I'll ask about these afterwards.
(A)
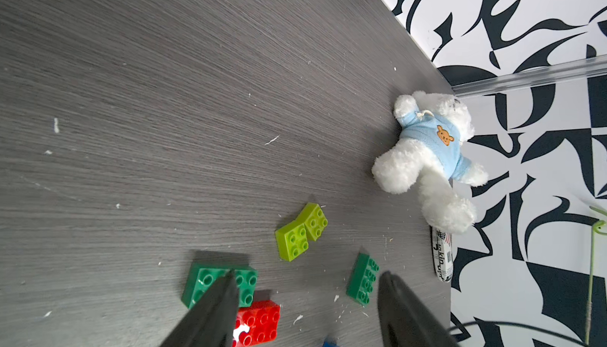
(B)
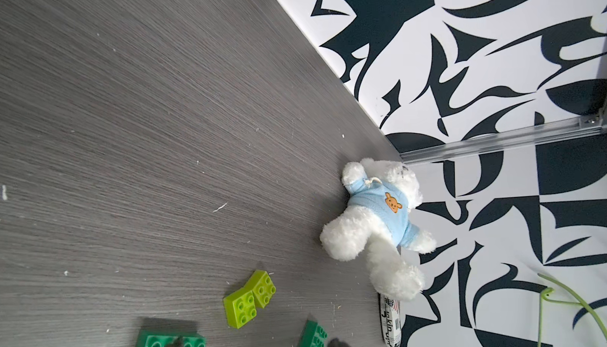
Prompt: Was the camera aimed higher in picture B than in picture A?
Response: yes

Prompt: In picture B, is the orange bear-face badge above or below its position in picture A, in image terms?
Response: below

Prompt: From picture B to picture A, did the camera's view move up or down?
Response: down

